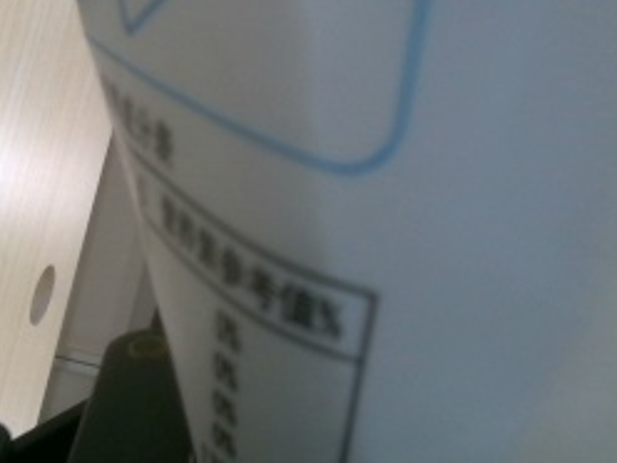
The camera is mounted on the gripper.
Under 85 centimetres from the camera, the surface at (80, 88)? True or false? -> True
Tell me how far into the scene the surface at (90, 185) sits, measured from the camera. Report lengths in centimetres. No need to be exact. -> About 48 centimetres
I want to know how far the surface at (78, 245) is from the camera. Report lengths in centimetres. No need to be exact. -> About 48 centimetres
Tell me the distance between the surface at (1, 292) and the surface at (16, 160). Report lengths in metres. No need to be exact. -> About 0.09 metres
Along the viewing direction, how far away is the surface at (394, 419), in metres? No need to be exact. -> About 0.05 metres
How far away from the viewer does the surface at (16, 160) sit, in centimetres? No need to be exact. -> About 30 centimetres
